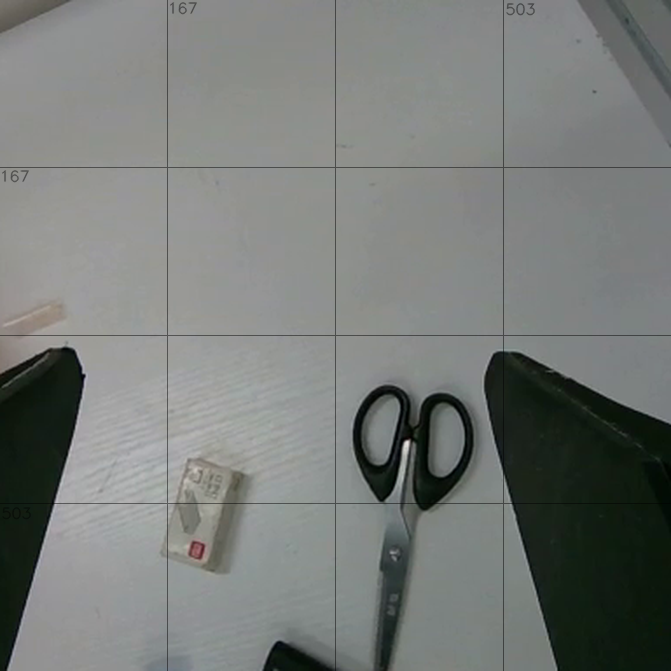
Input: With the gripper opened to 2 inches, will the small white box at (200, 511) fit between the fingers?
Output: Yes
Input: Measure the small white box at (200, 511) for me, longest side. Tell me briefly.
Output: Approximately 2.1 inches.
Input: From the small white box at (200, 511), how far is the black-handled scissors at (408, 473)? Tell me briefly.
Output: roughly 4.6 inches
